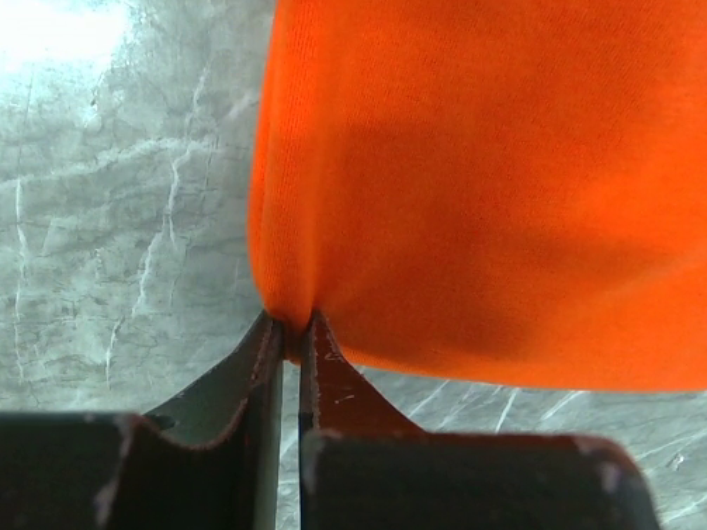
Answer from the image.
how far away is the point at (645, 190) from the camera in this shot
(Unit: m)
Approximately 0.132 m
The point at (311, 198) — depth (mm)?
Approximately 122 mm
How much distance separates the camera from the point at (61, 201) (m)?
Approximately 0.118 m
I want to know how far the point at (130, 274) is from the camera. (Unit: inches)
Approximately 5.2 in
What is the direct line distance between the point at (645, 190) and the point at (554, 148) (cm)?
Approximately 2.7 cm
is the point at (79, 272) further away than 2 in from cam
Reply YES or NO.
YES
